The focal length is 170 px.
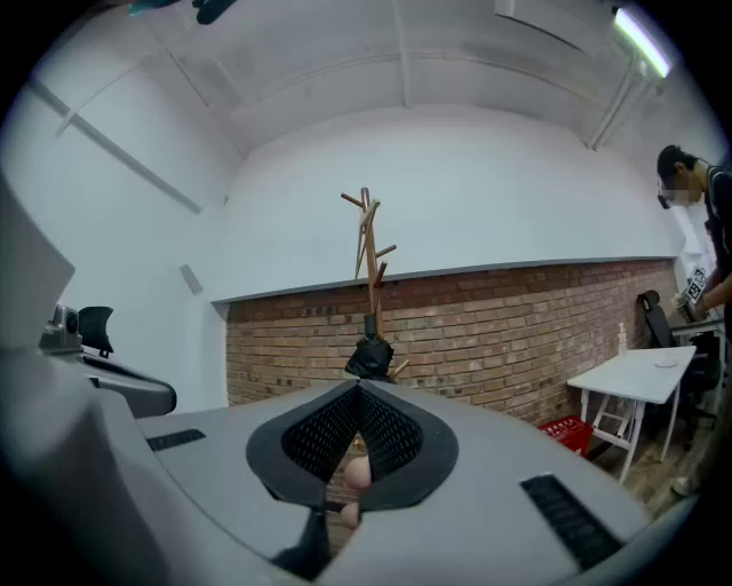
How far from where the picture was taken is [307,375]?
35.09 inches

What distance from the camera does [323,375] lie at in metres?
0.873

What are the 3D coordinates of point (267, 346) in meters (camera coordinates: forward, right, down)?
(0.988, -0.623, 0.333)

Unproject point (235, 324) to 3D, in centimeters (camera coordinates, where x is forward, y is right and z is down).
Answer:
(108.8, -95.8, 22.6)

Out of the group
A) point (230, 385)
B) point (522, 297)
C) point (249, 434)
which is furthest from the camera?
point (230, 385)

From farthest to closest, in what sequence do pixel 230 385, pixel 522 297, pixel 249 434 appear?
pixel 230 385
pixel 522 297
pixel 249 434

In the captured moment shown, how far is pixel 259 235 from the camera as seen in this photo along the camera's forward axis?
1015 mm

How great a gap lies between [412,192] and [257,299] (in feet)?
3.911

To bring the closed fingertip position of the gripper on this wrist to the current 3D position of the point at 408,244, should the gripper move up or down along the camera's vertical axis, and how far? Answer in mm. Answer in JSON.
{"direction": "up", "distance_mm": 289}

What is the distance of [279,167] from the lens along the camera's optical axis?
1181 mm

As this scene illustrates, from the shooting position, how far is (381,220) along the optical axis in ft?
2.815

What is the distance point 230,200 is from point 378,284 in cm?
167.1

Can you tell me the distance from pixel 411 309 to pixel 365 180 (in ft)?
2.681

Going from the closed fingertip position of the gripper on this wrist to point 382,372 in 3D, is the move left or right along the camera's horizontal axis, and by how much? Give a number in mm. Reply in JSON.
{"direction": "right", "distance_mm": 50}

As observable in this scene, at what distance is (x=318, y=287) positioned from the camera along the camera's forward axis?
34.78 inches

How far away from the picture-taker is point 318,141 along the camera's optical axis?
3.898 feet

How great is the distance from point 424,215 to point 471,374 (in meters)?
0.829

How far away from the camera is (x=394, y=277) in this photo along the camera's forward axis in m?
0.815

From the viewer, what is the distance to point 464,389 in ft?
2.327

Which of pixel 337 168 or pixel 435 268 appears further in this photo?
pixel 337 168

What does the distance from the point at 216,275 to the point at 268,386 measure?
34.10 inches

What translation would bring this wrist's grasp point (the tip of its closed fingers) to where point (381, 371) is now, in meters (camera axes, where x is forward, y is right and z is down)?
(0.301, 0.047, 0.140)

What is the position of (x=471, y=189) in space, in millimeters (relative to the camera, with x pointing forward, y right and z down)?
(805, 605, -594)

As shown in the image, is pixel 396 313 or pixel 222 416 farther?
pixel 396 313

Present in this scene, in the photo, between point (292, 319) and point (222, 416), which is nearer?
point (222, 416)

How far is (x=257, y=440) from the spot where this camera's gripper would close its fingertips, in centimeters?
6.9

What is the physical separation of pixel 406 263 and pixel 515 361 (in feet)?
2.456
